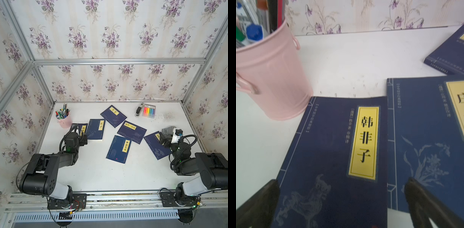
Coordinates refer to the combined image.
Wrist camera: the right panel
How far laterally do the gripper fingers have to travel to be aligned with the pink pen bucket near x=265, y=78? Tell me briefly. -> Roughly 3.8 in to the left.
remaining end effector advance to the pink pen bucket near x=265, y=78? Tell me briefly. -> 3.7 in more.
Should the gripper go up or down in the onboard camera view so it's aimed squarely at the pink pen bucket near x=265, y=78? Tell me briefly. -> Up, in its own frame.
